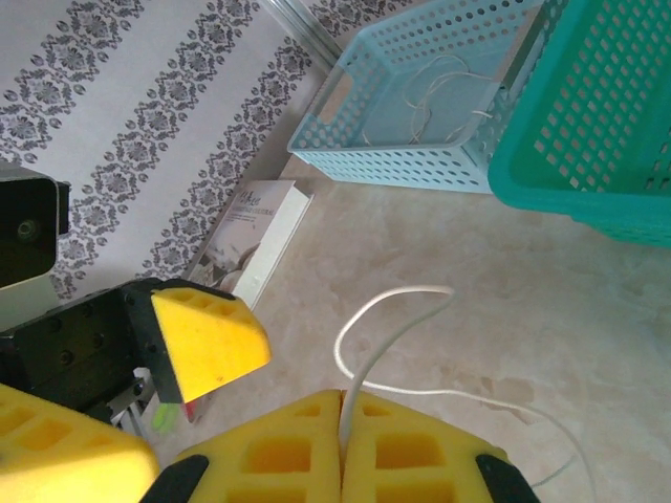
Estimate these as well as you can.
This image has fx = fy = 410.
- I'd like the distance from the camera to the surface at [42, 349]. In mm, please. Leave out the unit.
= 162
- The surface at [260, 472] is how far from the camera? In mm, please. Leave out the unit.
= 68
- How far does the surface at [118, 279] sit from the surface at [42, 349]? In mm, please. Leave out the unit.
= 550
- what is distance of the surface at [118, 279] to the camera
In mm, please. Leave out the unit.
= 661
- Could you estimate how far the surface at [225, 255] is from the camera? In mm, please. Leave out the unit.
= 621
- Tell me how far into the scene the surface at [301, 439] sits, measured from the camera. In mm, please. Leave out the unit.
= 70
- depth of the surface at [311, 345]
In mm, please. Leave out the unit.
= 455
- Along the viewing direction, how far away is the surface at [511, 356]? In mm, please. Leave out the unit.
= 300
